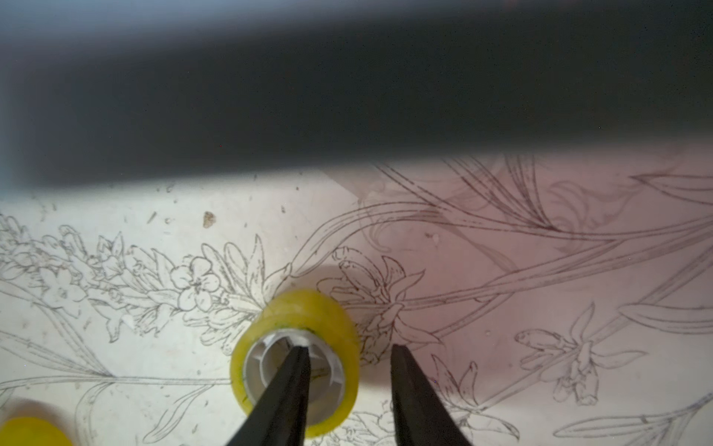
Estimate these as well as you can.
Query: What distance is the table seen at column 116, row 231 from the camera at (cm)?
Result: 10.2 cm or so.
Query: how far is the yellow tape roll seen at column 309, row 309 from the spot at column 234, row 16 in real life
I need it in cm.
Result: I get 9.7 cm.
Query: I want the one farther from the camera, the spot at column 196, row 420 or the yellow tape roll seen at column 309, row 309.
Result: Looks like the spot at column 196, row 420.
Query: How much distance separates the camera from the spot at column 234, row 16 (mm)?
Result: Depth: 85 mm.
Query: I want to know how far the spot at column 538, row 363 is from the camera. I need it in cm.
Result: Somewhere near 9.7 cm.
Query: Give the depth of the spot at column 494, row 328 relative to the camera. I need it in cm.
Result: About 9.6 cm from the camera.
